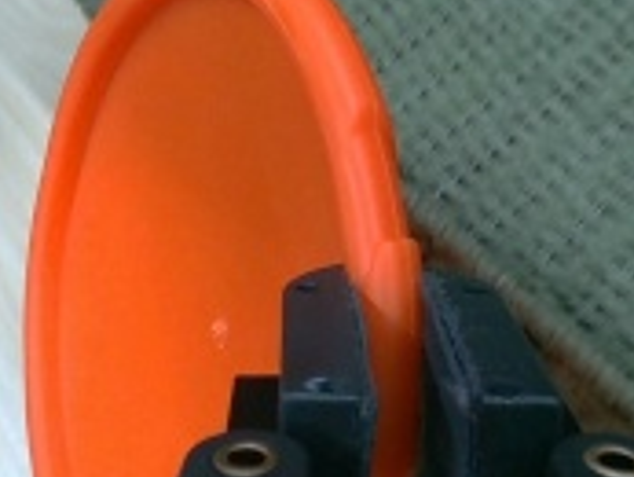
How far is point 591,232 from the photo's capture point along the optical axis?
12.44 inches

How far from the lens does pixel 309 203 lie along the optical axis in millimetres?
168

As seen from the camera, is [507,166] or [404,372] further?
[507,166]

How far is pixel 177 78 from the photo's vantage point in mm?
200

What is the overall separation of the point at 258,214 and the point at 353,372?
10.7 centimetres

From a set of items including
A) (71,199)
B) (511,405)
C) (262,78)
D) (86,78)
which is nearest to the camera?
(511,405)

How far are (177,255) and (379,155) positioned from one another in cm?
11.6

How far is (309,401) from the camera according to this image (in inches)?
2.97

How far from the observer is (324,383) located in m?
0.08

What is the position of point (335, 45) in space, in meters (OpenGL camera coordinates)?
(0.002, 0.027, -0.113)

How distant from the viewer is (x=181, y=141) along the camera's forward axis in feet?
0.67

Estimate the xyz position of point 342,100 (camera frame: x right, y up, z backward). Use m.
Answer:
(0.003, 0.018, -0.106)

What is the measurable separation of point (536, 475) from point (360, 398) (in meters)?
0.02

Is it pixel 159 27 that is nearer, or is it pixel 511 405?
pixel 511 405

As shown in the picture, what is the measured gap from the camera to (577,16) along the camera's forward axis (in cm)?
37.2

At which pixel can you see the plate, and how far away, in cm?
[188,273], 20.5 cm

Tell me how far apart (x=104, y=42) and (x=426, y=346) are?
0.487 ft

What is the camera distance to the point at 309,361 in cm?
8.2
